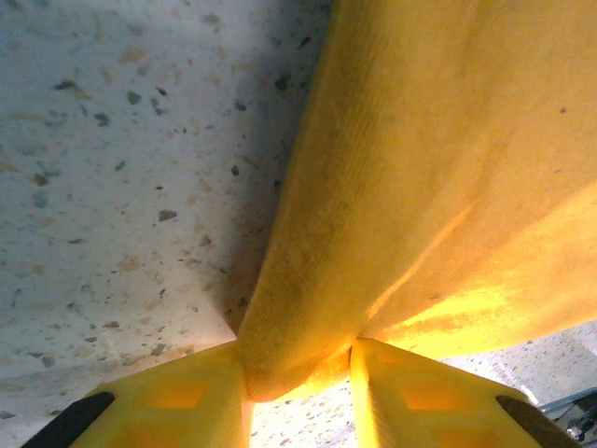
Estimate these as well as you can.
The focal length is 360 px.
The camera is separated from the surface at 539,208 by 3.8 in.
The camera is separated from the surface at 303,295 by 2.8 in.
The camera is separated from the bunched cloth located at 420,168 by 2.7 in.
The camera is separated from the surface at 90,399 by 2.4 in.
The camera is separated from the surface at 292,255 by 2.7 in.
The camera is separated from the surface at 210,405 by 2.4 in.
